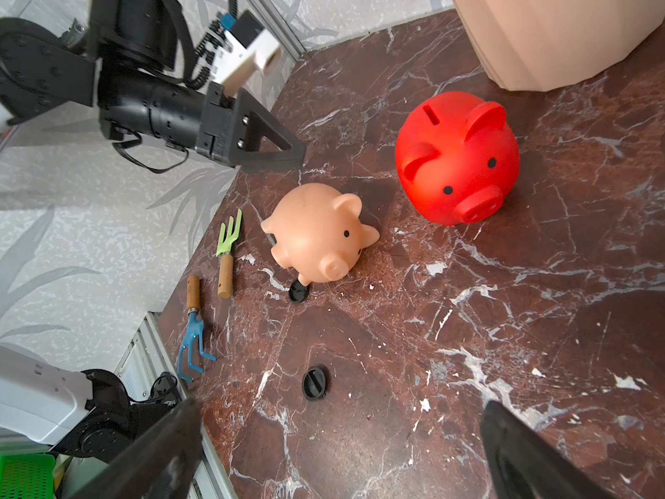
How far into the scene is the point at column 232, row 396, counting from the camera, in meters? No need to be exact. 0.41 m
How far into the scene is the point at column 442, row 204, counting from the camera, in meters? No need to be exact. 0.24 m
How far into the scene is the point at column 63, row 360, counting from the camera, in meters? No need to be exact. 0.62 m
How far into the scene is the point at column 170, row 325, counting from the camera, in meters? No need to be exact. 0.60 m
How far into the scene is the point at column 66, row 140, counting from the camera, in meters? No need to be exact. 0.53 m
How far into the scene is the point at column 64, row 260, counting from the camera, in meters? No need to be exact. 0.57 m
